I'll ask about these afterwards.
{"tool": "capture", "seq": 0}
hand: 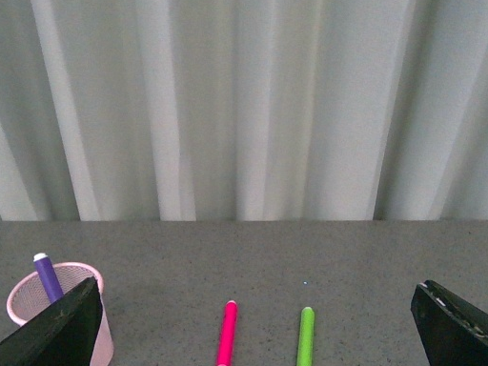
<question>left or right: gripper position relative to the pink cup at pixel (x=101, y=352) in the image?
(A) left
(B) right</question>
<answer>B</answer>
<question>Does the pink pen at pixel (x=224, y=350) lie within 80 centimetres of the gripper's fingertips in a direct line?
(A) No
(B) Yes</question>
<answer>B</answer>
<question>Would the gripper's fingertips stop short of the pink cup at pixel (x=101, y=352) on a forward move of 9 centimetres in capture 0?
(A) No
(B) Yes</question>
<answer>B</answer>
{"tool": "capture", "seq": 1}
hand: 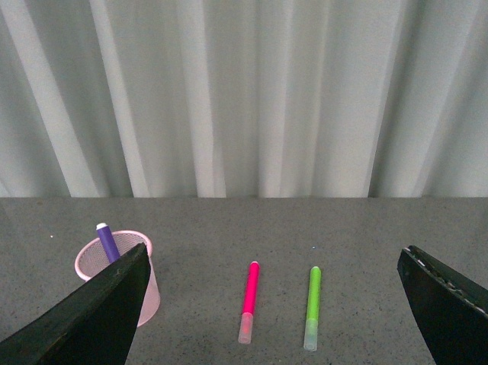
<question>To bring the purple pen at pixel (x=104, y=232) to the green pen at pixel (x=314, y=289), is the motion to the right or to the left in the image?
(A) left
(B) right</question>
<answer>B</answer>
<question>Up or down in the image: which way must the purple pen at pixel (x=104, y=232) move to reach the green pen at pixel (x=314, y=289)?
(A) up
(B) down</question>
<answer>B</answer>
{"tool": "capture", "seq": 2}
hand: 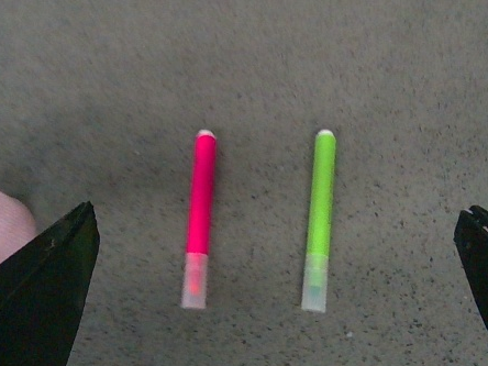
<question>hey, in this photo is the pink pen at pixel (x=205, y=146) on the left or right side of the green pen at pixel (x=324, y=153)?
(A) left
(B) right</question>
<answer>A</answer>
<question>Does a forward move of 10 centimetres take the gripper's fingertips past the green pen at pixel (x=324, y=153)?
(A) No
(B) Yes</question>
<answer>A</answer>
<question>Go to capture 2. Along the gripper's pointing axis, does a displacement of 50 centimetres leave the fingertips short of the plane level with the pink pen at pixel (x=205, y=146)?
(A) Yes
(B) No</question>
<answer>B</answer>
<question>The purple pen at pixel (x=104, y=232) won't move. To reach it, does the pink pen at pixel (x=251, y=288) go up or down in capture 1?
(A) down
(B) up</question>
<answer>B</answer>
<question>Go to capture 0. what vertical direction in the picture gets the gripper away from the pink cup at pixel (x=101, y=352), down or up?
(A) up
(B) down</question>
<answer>A</answer>
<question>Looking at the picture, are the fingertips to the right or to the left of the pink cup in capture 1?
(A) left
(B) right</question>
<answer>B</answer>
